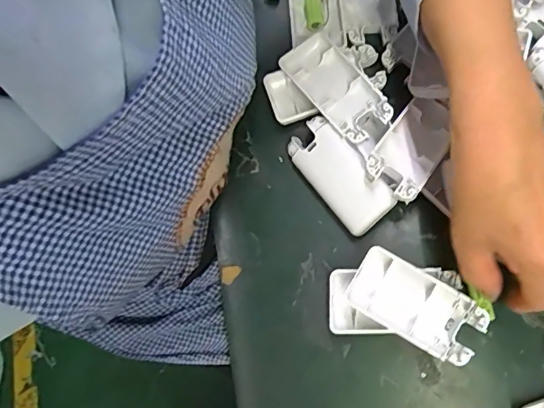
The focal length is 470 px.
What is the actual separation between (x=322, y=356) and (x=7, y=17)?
0.266m

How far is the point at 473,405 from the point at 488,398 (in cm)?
1.2

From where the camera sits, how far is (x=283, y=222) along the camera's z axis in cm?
37.1

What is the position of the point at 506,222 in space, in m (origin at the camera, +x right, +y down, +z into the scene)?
(0.132, 0.011, 0.244)

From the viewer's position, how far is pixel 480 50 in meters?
0.252

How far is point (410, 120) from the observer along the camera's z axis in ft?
1.185

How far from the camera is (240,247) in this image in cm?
37.1

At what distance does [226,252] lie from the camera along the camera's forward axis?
37.3 cm

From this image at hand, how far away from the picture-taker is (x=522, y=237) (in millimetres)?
240

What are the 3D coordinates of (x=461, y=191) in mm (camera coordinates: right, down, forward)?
(113, -8, 263)

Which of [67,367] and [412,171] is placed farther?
[67,367]

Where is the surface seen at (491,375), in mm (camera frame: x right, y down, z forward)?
(158, 124, 313)

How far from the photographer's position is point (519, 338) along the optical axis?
31.5 cm

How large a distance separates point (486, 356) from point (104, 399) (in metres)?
0.972

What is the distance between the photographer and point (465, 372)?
0.317 metres

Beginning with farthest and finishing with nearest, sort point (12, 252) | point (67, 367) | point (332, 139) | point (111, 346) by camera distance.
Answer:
point (67, 367)
point (111, 346)
point (332, 139)
point (12, 252)

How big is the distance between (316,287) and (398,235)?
74 millimetres

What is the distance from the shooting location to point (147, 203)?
0.299 metres

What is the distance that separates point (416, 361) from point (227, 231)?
17.4 cm

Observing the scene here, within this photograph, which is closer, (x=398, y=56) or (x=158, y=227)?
(x=158, y=227)

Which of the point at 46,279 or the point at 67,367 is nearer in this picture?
the point at 46,279

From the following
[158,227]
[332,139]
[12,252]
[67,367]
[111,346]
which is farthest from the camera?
[67,367]

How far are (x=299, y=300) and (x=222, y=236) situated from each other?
79 millimetres
